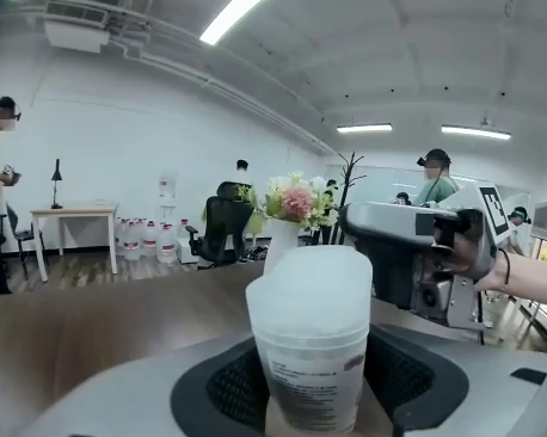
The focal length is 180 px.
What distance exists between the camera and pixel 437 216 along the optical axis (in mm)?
107

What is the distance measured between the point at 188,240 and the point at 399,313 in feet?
8.808

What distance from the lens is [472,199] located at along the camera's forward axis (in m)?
0.103

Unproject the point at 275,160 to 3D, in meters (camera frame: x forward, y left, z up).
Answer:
(4.070, -0.016, 1.307)

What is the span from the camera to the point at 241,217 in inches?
70.45

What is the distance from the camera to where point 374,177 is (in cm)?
400.0

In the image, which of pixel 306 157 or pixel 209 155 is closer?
pixel 209 155

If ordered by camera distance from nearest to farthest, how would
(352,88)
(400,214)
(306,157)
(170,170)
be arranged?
(400,214) < (170,170) < (352,88) < (306,157)

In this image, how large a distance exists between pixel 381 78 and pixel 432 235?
13.248ft

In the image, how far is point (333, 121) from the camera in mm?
4523

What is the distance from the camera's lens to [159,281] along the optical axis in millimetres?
505

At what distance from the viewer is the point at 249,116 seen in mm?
3471

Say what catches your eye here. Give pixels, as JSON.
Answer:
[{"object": "lid", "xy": [313, 283]}, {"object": "cotton swab container", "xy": [312, 348]}]

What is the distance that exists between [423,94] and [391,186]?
213.2 cm

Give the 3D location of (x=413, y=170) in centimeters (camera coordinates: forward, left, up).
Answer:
(331.4, -313.0, 121.9)

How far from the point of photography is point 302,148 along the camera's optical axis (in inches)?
180.70

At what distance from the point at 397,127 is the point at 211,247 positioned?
479.7cm

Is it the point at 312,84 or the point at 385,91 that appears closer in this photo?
the point at 385,91
